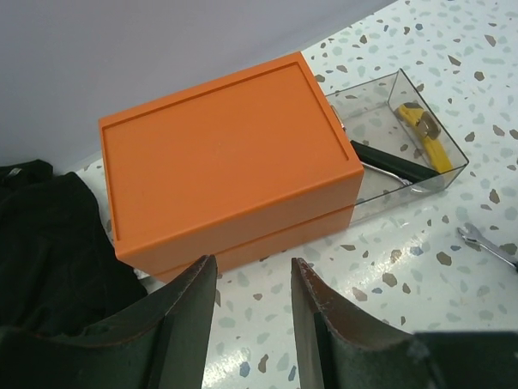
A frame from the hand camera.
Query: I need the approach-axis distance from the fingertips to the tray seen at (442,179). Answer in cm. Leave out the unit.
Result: 20.5
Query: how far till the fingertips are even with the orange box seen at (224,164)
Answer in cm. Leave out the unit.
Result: 16.0
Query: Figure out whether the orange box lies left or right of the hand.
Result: left
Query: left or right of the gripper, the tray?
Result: right
